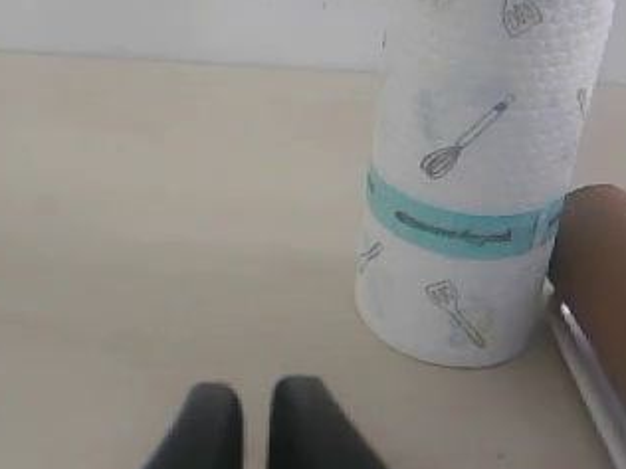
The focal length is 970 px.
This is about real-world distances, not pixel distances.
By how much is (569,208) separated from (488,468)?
13.1 centimetres

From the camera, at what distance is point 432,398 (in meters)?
0.408

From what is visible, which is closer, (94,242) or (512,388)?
(512,388)

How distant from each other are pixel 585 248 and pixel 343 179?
168mm

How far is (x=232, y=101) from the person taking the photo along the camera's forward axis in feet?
2.089

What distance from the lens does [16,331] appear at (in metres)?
0.418

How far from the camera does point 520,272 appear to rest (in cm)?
40.4

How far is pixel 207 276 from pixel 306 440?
37.1 centimetres

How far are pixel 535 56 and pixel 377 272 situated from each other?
0.119 m

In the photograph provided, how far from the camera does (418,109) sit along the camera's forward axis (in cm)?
36.9

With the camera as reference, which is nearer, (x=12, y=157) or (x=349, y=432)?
(x=349, y=432)

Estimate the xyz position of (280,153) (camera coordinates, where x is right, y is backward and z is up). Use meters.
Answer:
(-0.020, -0.581, 0.049)

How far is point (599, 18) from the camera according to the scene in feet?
1.154

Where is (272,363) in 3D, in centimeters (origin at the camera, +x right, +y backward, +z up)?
(-1.7, -41.6, -5.5)

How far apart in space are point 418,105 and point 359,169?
20.5 cm

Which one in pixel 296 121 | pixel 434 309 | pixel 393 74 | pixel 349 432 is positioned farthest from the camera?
pixel 296 121

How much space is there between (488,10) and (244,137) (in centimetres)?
27.6

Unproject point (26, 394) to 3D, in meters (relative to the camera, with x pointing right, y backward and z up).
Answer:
(-0.114, -0.384, -0.064)

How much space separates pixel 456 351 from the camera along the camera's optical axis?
42.0 cm

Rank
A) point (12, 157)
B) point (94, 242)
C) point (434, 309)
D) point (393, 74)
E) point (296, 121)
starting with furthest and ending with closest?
1. point (296, 121)
2. point (12, 157)
3. point (94, 242)
4. point (434, 309)
5. point (393, 74)

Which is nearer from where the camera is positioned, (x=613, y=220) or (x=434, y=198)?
(x=434, y=198)

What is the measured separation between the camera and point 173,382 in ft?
1.312

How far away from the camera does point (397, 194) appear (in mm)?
393
